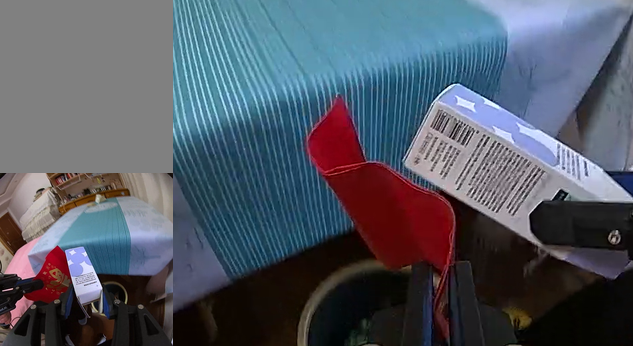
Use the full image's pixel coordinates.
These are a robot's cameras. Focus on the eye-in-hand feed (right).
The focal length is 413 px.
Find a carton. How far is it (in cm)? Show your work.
Pixel: (492, 167)
Edge pixels: (503, 226), (554, 138)
Size in the image = sqrt((554 - 503)^2 + (226 - 138)^2) = 102 px
Real size: about 4.4 cm
Distance = focal length * real size / size in the image = 413 * 4.4 / 102 = 17.8 cm
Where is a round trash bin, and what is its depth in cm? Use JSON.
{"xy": [327, 308], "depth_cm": 56.2}
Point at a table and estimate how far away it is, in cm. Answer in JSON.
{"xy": [233, 21], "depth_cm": 23.9}
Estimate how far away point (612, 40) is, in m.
0.36
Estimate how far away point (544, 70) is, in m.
0.33
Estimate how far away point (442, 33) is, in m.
0.25
